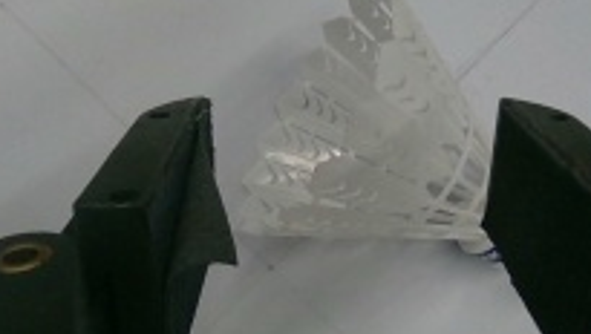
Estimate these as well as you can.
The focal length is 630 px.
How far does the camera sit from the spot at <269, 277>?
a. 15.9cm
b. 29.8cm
a
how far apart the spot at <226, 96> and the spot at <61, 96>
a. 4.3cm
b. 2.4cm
a
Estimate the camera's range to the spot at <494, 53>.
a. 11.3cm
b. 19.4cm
b
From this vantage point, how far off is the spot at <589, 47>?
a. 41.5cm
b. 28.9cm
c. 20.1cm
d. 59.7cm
c
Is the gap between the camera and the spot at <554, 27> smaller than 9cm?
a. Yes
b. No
b
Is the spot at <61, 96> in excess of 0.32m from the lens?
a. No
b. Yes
a
